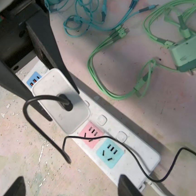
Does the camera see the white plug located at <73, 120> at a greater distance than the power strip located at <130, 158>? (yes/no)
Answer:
No.
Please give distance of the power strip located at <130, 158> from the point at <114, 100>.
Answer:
Approximately 10.7 cm.
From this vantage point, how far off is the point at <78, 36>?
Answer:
Approximately 38.1 cm.
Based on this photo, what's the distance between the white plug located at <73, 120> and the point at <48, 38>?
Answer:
Approximately 7.4 cm.
